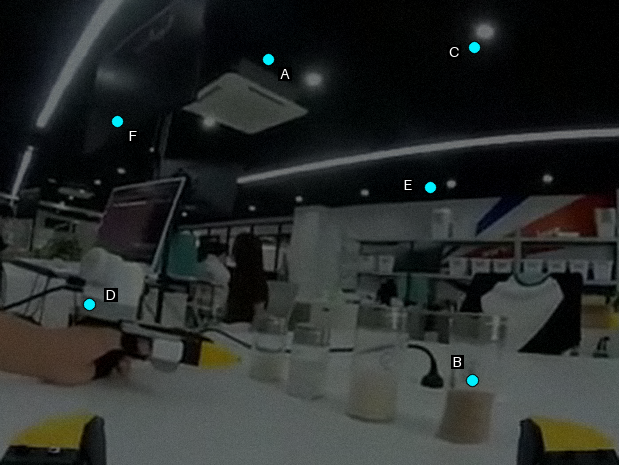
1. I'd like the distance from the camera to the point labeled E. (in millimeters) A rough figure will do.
about 5903 mm
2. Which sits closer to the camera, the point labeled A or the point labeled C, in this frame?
the point labeled C
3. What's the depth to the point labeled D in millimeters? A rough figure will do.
about 339 mm
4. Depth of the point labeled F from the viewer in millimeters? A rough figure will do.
about 912 mm
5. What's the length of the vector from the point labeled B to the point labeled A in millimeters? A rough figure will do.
about 3459 mm
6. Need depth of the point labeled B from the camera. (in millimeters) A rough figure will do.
about 291 mm
